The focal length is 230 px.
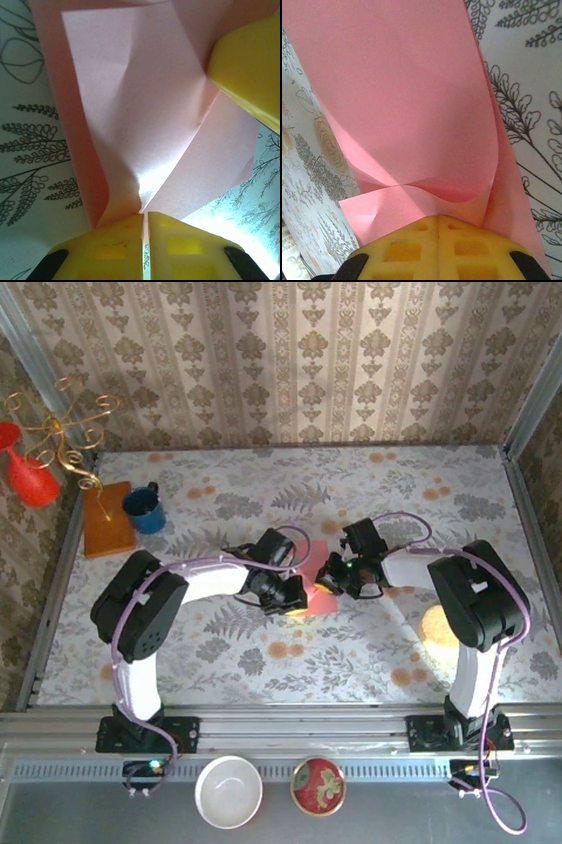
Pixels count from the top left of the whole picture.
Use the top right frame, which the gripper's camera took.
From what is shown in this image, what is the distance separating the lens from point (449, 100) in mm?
68

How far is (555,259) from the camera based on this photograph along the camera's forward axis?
0.198 feet

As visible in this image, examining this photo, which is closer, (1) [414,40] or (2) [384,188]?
(1) [414,40]

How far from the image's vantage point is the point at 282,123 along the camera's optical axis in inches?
8.52

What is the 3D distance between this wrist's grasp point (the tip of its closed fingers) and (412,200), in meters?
0.017

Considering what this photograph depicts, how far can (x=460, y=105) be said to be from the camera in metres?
0.065

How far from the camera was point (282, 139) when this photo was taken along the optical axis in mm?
241

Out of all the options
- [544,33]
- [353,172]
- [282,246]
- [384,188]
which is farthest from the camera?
[282,246]

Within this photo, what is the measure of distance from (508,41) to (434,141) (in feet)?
0.133

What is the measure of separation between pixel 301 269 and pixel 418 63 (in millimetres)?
781

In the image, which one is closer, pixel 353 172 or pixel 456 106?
pixel 456 106

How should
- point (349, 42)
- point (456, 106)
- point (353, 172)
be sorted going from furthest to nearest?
1. point (353, 172)
2. point (349, 42)
3. point (456, 106)

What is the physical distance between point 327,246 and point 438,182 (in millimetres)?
267

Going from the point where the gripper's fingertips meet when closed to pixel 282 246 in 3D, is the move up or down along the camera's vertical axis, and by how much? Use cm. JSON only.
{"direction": "down", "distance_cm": 24.9}

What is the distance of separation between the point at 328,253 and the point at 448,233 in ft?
0.971

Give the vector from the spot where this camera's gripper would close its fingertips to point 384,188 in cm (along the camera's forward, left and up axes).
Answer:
(2.2, 2.5, 1.2)

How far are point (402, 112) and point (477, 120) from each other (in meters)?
0.032

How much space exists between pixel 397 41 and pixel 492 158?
48mm

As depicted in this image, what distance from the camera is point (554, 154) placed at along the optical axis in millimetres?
50

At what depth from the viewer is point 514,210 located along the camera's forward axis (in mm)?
65

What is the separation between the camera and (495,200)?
6.8 centimetres

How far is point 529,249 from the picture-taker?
2.57 inches

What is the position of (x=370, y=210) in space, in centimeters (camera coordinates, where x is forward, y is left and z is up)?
(13.4, 3.0, -4.1)

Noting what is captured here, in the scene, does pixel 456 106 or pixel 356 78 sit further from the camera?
pixel 356 78

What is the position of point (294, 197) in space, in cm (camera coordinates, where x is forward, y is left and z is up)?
(32.9, 18.0, -8.1)

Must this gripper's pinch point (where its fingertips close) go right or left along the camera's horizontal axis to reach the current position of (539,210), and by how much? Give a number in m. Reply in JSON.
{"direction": "right", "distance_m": 0.024}

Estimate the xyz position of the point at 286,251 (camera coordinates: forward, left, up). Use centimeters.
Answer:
(63.4, 36.7, -30.3)
